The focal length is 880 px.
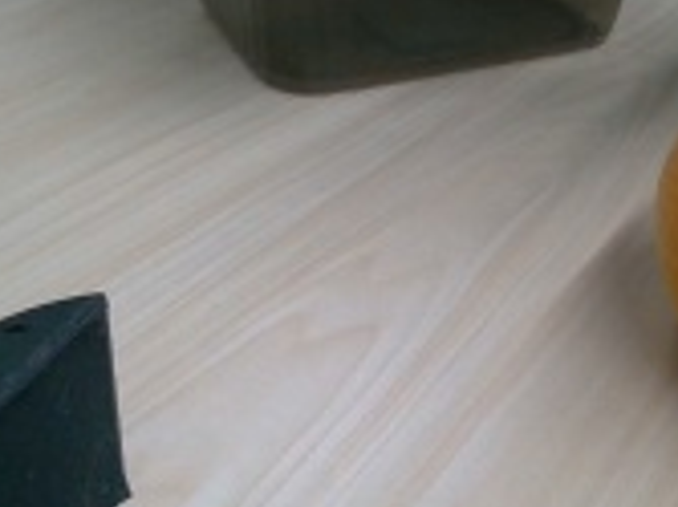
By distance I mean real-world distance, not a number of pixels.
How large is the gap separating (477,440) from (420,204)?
116mm

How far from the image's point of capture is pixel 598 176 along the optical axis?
356 millimetres

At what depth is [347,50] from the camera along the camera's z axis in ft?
1.290

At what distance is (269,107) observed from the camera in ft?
1.290

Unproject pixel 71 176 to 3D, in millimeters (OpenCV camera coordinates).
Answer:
(-101, -29, 345)

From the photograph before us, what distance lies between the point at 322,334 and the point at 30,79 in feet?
0.684

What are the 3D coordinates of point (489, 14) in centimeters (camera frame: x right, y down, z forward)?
(7.1, -11.1, 41.0)

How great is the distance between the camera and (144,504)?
0.749 feet

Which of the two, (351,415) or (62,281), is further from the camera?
(62,281)

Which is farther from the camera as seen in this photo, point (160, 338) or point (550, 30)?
point (550, 30)

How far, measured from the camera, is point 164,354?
0.271m

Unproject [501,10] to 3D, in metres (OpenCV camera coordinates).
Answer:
(0.077, -0.114, 0.412)

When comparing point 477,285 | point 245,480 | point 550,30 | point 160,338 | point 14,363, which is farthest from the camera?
point 550,30

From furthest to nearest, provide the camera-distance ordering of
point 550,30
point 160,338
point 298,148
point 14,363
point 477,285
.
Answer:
point 550,30 → point 298,148 → point 477,285 → point 160,338 → point 14,363

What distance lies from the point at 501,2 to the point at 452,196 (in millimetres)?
119

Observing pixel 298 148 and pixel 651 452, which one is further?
pixel 298 148

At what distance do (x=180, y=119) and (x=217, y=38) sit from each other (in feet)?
0.261

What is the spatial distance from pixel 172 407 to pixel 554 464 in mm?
109

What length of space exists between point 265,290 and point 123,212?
0.067m

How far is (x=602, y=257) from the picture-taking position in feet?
1.032

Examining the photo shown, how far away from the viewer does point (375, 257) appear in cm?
31.1

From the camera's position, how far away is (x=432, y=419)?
0.253 meters

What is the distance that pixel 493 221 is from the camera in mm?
331
